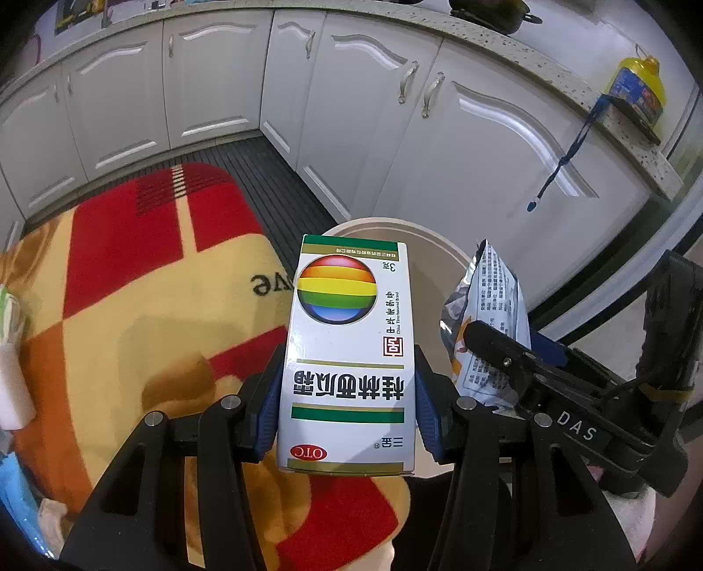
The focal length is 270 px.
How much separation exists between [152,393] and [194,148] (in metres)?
1.336

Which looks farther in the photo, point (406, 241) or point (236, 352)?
point (406, 241)

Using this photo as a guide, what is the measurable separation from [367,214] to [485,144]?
413mm

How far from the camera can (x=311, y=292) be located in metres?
0.112

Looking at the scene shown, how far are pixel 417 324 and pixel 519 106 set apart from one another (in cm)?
42.6

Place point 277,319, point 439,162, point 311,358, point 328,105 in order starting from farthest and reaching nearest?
point 328,105, point 439,162, point 277,319, point 311,358

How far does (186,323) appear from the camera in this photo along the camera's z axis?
0.156 m

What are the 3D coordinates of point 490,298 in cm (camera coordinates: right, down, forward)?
(9.0, 0.7, 15.4)

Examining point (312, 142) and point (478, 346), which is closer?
point (478, 346)

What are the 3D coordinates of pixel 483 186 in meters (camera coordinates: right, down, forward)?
(0.245, -0.182, 0.422)

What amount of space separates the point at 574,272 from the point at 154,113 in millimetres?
1476

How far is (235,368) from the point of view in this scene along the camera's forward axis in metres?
0.151

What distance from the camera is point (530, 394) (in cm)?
9.2

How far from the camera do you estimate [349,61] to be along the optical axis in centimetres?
52.9

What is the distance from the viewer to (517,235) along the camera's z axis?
40.1cm

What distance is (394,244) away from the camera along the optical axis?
12.8 cm

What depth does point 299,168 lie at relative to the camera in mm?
977

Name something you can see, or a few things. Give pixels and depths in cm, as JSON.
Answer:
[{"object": "box", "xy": [347, 355], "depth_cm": 10.1}]
